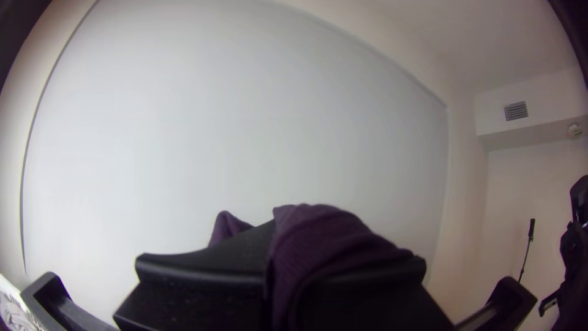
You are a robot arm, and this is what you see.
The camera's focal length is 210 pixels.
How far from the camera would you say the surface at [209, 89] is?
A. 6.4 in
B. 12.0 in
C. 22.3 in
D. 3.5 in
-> C
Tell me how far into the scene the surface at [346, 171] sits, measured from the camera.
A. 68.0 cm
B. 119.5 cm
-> A
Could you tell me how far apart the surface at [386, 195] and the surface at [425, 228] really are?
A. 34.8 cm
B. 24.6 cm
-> A
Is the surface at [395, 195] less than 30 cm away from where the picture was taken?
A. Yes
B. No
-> B
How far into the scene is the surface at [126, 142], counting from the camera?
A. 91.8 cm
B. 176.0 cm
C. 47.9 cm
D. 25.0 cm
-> C
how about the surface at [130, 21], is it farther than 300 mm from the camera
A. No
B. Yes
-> B
